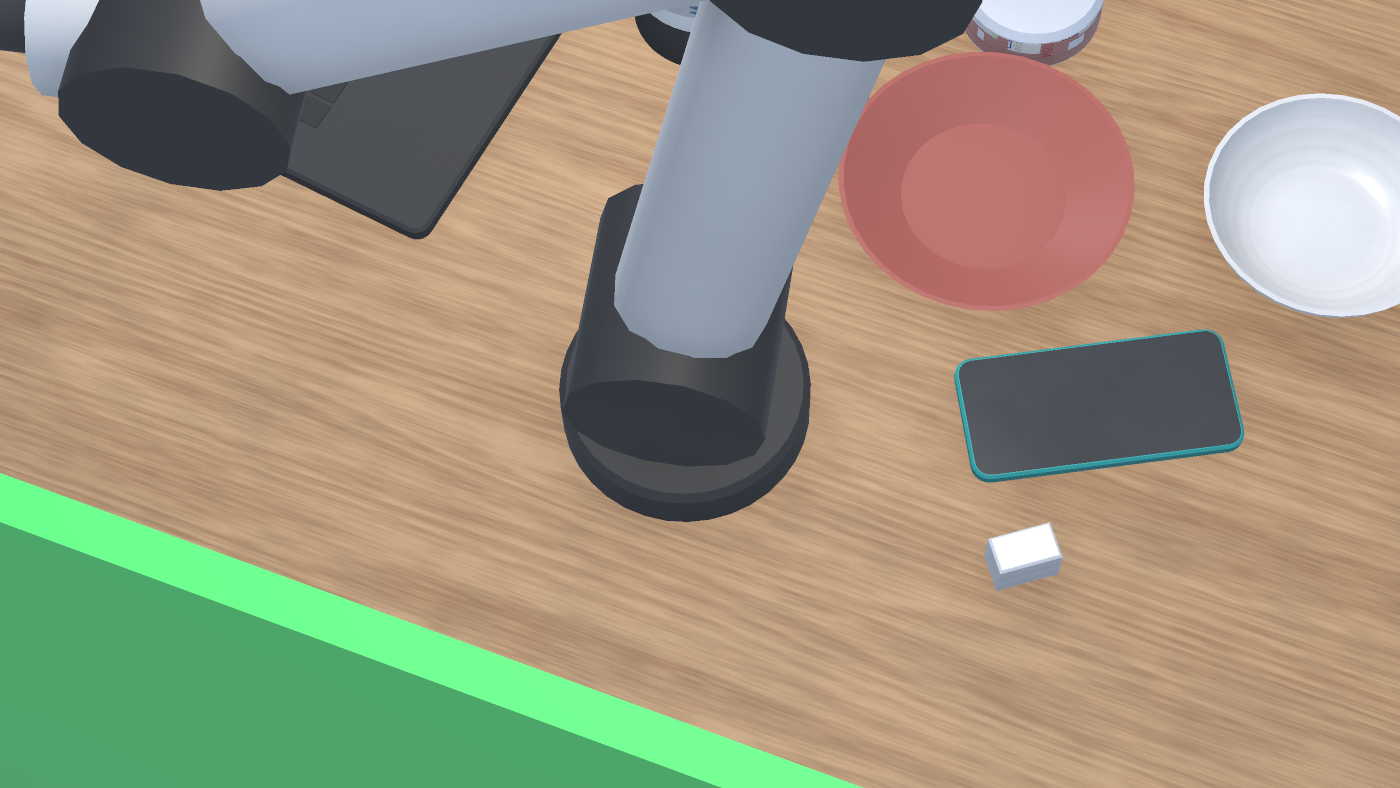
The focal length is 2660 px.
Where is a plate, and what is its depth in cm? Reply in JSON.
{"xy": [986, 181], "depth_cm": 154.0}
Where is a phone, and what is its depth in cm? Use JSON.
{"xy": [1098, 405], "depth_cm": 147.5}
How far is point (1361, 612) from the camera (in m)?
1.43
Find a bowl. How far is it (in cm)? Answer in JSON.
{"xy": [1311, 204], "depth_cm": 152.9}
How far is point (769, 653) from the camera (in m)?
1.43
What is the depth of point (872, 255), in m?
1.50
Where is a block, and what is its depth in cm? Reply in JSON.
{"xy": [1023, 556], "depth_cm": 141.8}
